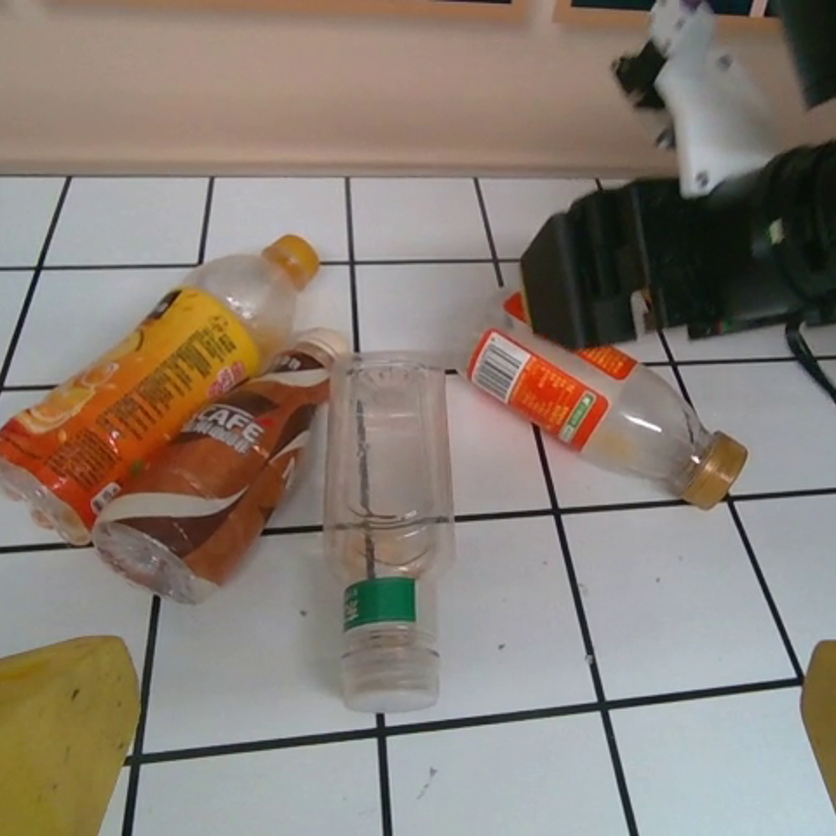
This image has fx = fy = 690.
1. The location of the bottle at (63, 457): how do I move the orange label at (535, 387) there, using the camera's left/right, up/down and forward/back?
Left: 209 mm, then down: 33 mm, then back: 65 mm.
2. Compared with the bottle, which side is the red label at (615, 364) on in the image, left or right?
Right.
